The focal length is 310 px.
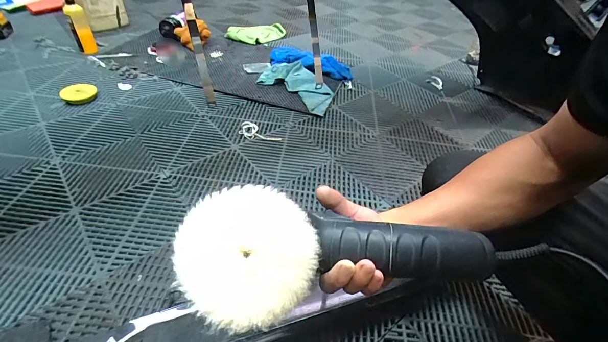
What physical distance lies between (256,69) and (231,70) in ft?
0.32

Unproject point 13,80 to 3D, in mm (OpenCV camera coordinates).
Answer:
(-965, -301, 1028)

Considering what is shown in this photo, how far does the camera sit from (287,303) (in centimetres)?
23.1

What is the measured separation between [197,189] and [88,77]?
28.72 inches

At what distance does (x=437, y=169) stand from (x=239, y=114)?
0.68 metres

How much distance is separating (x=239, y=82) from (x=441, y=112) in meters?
0.74

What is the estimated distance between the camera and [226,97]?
1064mm

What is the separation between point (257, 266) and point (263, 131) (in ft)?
2.41

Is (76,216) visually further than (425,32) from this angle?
No

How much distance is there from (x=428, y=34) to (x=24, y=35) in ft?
6.15

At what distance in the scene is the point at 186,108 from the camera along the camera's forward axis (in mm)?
1001

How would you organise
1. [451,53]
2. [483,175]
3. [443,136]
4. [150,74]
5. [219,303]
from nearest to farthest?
1. [219,303]
2. [483,175]
3. [443,136]
4. [150,74]
5. [451,53]

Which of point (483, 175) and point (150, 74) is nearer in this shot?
point (483, 175)

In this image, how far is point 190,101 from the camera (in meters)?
1.03

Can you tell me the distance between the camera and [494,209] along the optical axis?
0.36m

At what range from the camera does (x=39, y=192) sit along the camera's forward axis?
715 mm

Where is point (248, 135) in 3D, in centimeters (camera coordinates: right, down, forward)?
(-16.6, -10.7, 92.0)

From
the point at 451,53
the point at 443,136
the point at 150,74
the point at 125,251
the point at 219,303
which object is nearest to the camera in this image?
the point at 219,303

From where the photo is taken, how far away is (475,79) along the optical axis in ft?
4.22

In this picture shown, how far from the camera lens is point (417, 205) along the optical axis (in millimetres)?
398

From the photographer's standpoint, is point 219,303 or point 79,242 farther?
point 79,242

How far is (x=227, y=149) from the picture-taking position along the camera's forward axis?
2.874 ft

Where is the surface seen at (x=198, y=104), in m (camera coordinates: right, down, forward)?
(-0.346, -0.219, 1.017)
